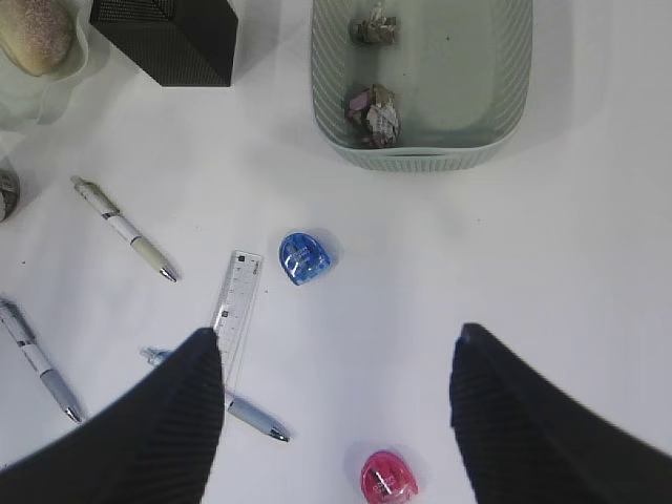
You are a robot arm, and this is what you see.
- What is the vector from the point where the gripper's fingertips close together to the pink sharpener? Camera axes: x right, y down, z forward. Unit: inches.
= (1.5, 6.3, 10.4)
